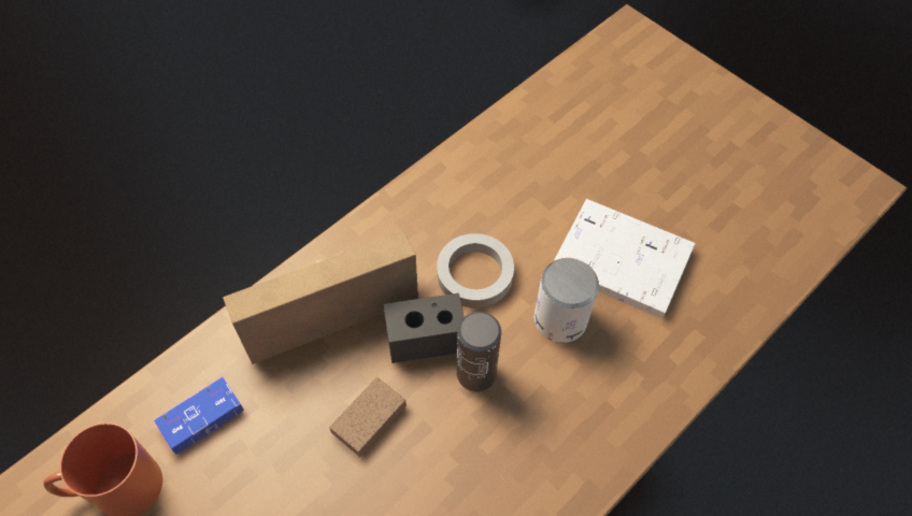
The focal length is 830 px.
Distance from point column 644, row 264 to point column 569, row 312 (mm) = 184 mm
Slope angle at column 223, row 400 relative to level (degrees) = 0°
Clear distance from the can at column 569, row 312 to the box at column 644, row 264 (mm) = 28 mm
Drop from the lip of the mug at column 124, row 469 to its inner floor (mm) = 103 mm
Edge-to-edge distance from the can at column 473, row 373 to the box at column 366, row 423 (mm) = 76 mm
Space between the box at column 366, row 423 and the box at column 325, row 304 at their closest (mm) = 93 mm
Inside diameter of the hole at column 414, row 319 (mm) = 25 mm
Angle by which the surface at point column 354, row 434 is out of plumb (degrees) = 90°
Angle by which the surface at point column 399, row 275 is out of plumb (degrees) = 0°
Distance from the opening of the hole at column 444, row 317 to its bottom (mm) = 26 mm
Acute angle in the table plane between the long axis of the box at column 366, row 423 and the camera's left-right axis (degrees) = 51°
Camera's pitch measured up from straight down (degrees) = 31°
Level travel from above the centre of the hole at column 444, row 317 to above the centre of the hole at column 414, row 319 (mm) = 40 mm
